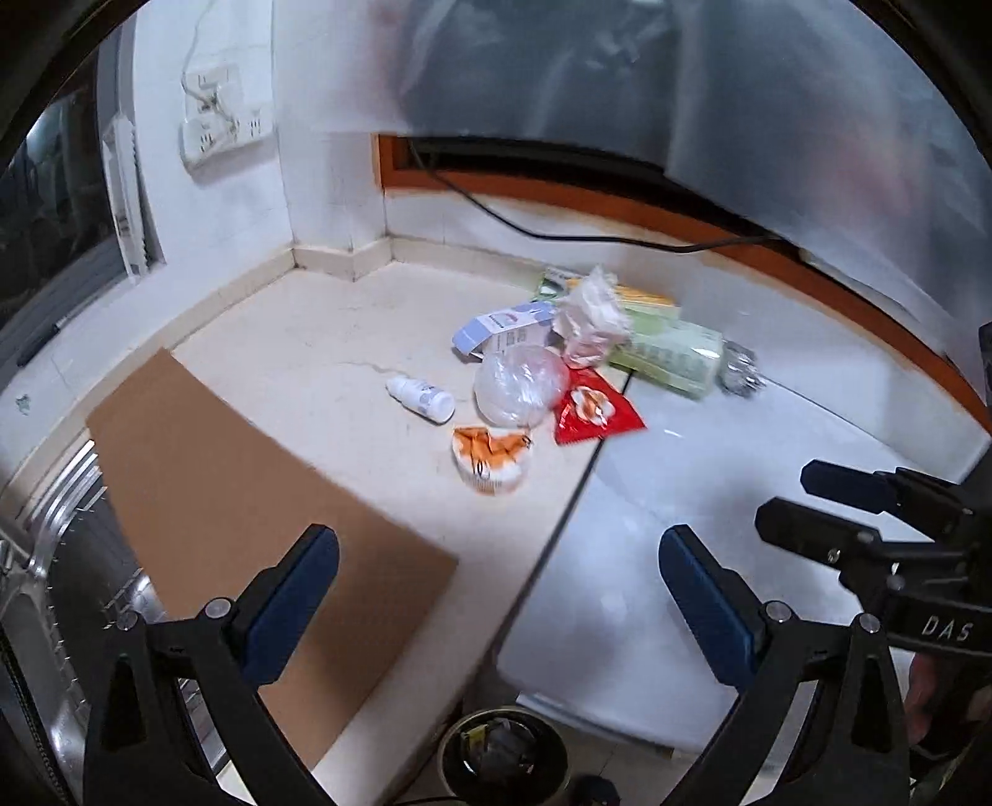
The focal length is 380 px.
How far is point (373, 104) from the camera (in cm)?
29.0
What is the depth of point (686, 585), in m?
0.086
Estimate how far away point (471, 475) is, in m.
0.255
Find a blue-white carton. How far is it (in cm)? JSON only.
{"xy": [503, 327], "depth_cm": 34.5}
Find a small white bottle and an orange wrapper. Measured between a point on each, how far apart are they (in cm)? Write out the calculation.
Small white bottle: pixel (420, 399), depth ≈ 29.6 cm
Orange wrapper: pixel (491, 456), depth ≈ 25.6 cm
Gap across the image ≈ 6.9 cm
Depth gap = 29.6 - 25.6 = 4.0 cm
Distance = √(gap across the image² + depth gap²) = √(6.9² + 4.0²) = 8.0 cm
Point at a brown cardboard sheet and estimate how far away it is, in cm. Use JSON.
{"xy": [248, 496], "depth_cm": 24.0}
